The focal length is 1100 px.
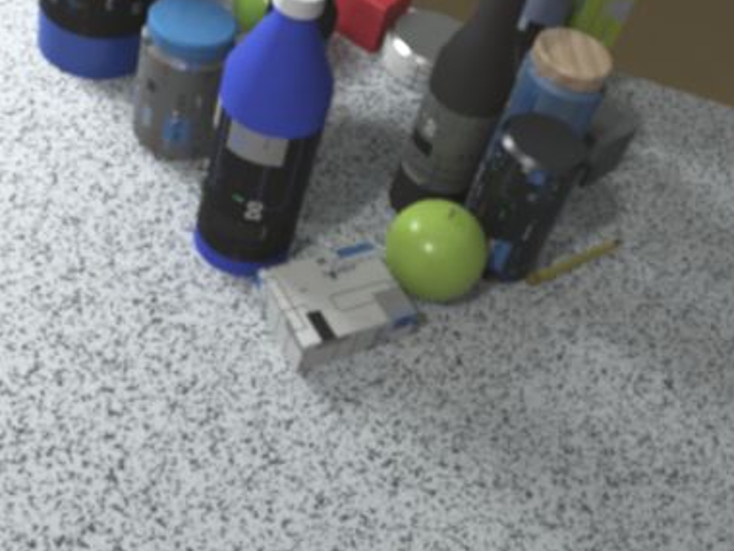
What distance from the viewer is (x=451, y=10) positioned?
9.247 feet

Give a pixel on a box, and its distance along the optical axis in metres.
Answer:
(331, 306), 0.743 metres

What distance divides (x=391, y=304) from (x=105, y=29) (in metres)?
0.312

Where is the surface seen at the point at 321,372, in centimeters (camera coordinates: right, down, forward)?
(-3.0, 6.5, 74.2)

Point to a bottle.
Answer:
(267,134)

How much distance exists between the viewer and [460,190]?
0.834m

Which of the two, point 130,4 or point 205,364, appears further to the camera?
point 130,4

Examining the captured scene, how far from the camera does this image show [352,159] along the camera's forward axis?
892 mm

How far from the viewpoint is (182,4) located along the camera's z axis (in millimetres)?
789

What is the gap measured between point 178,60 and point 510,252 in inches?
10.79

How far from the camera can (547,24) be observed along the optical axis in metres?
0.924

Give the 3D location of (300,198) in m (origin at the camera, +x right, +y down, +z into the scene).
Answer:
(-0.045, -0.052, 0.747)

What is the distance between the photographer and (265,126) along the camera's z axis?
0.679m

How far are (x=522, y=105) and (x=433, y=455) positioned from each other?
11.54 inches

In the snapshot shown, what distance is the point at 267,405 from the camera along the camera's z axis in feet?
2.342

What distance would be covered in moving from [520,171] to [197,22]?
25.0cm

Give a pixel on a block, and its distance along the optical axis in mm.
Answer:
(369, 6), 964 mm

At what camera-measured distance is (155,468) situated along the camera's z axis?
0.665 m
